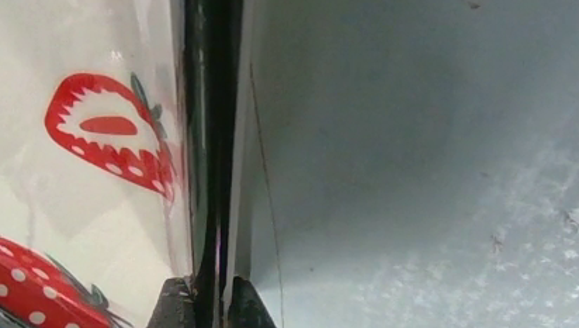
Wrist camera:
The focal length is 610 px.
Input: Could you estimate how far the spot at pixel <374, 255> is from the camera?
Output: 111mm
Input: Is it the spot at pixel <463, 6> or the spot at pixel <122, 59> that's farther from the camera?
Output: the spot at pixel <122, 59>
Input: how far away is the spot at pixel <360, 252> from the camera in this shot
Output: 112mm
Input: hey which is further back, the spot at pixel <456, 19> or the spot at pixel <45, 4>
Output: the spot at pixel <45, 4>
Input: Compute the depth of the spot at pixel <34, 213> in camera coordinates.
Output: 172mm
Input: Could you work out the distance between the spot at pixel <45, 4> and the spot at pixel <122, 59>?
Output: 15mm
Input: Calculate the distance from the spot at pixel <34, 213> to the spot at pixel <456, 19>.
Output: 143mm
